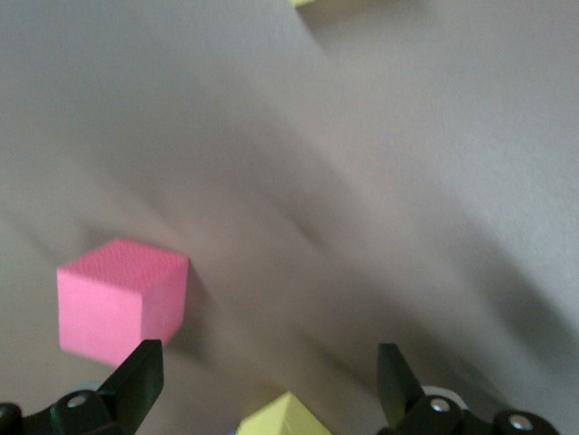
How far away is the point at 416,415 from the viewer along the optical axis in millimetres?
99

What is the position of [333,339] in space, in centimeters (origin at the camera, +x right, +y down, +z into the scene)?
(3.2, 8.8, 26.3)

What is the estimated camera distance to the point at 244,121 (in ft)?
0.772

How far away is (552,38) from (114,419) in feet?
0.845

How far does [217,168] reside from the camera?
0.813 ft

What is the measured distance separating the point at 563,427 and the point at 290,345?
19.3cm

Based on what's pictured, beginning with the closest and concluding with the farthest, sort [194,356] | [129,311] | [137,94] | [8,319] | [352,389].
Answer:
[129,311] → [137,94] → [352,389] → [194,356] → [8,319]

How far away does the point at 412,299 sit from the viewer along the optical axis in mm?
242

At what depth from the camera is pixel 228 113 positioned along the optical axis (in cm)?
23.6

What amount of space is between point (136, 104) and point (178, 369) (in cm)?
21.1

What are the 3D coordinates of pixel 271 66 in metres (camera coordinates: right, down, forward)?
(-0.011, -0.091, 0.222)

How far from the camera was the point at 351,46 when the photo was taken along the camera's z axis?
210 millimetres

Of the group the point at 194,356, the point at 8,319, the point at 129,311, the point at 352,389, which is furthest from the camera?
the point at 8,319

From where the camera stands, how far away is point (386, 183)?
226 mm

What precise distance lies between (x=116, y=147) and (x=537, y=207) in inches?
10.84

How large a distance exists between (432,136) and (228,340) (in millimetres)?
207

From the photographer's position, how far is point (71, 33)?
245 millimetres

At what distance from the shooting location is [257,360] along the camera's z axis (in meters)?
0.283

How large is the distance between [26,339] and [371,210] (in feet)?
1.089

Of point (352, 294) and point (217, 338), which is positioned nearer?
point (352, 294)

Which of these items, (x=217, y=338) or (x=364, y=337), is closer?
(x=364, y=337)

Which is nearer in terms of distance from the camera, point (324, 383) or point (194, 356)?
point (324, 383)

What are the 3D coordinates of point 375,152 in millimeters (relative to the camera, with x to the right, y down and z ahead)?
(52, -39, 222)
